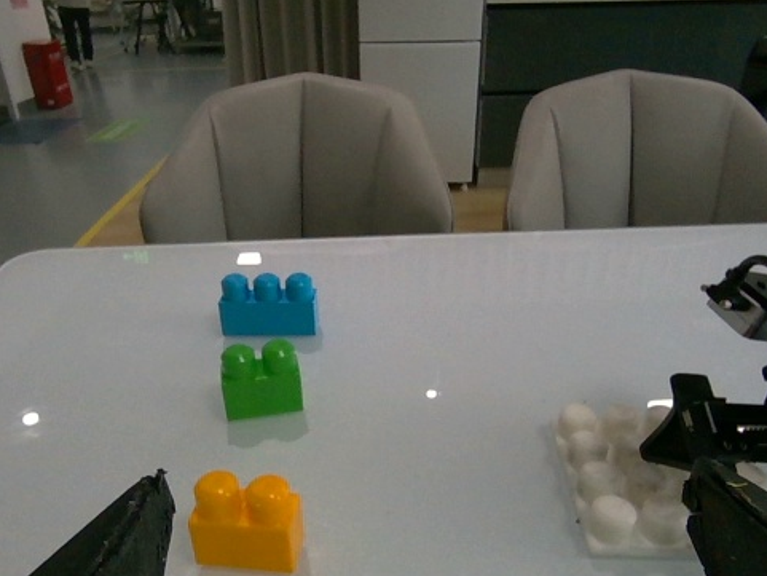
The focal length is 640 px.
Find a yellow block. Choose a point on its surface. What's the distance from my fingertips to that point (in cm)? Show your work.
Where the fingertips would meet: pixel (410, 466), depth ≈ 10.2 cm
Yellow block: pixel (247, 522), depth ≈ 38.1 cm
Ahead = object depth - fingertip depth = 38.1 - 10.2 = 27.9 cm
Right of the fingertips ≈ -7.3 cm
Down from the fingertips ≈ 9.3 cm
Distance = √(ahead² + right² + down²) = √(27.9² + (-7.3)² + 9.3²) = 30.3 cm
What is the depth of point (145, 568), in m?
0.090
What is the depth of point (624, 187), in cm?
105.8
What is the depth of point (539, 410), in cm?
53.5
